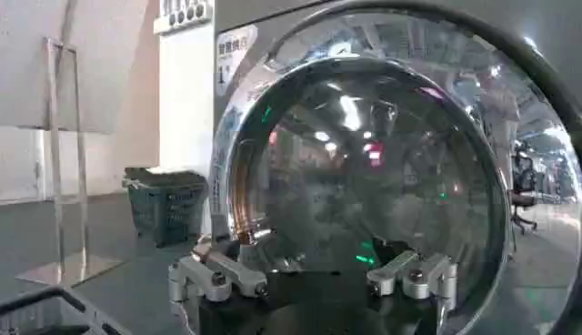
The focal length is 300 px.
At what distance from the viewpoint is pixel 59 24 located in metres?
1.19

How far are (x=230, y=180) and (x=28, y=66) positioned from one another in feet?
3.65

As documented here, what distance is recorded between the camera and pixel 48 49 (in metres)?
1.17

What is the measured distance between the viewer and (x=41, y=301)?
75.6 centimetres

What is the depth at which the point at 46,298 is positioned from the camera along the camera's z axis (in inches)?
30.07

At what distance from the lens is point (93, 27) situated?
4.298ft

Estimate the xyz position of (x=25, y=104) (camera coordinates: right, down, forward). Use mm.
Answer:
(-1022, -262, 1129)

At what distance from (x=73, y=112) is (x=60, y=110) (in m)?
0.05

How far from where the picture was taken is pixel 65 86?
1246 mm

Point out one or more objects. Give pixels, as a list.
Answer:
- door glass (364, 173)

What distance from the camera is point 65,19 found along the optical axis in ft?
3.98

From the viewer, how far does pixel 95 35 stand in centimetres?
132.7

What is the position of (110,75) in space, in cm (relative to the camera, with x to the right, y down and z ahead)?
(-87.2, -46.4, 141.3)

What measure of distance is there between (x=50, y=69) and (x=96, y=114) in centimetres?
25.6

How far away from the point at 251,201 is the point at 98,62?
1234 mm
